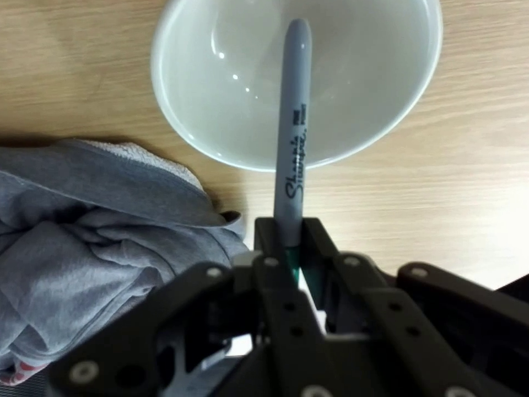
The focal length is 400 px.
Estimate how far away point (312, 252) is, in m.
0.146
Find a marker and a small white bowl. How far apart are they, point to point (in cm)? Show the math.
Marker: at (299, 40), depth: about 14.7 cm
Small white bowl: at (377, 36), depth: about 21.4 cm
Offset in the image plane: about 6.2 cm
Depth offset = 21.4 - 14.7 = 6.7 cm
Straight-line distance = sqrt(offset in the image plane^2 + depth offset^2) = sqrt(6.2^2 + 6.7^2) = 9.1 cm
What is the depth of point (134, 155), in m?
0.293
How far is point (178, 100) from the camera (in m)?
0.201
